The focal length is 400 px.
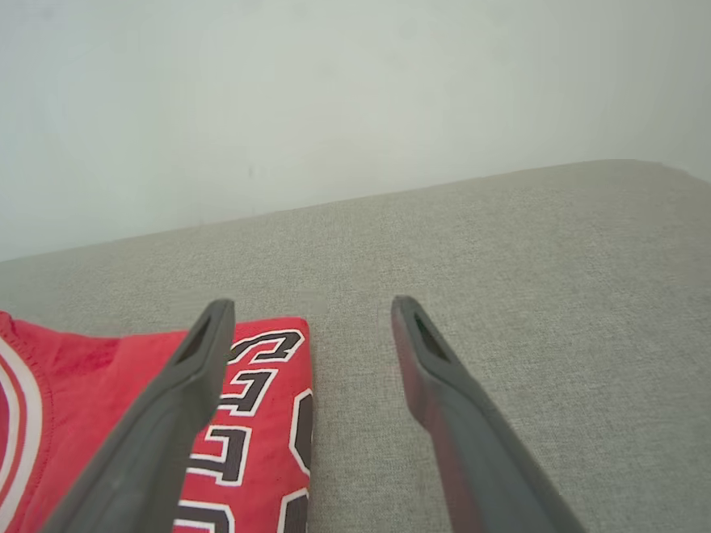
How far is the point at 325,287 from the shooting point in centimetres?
29.4

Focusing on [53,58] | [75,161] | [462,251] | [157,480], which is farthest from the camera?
[75,161]

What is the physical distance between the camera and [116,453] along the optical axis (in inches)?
2.35

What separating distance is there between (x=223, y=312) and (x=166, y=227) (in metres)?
0.591

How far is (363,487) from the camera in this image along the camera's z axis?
17.7cm

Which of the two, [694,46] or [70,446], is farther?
[694,46]

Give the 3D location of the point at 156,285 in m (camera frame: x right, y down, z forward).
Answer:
(-0.173, 0.016, 0.332)

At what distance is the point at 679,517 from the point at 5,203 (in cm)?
83.2

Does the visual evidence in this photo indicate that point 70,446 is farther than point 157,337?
No

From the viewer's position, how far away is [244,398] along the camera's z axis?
18.7cm

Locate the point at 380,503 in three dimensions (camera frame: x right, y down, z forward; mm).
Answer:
(12, 107, 171)

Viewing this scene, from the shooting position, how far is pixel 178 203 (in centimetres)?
60.0

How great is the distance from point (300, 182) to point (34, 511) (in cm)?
49.7

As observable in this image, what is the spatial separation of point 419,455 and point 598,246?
0.214m

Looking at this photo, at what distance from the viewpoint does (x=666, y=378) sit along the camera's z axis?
0.672 feet

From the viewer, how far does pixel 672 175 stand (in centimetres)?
40.5

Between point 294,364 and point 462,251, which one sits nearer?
point 294,364

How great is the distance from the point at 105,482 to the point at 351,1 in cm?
53.9

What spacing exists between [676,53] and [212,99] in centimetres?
58.2

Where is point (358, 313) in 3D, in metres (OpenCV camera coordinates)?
(0.002, 0.032, 0.265)

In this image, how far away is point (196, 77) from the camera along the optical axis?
0.509 meters

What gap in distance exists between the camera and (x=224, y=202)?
602 mm

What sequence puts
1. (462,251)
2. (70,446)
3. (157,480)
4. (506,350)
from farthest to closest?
(462,251) > (506,350) > (70,446) > (157,480)
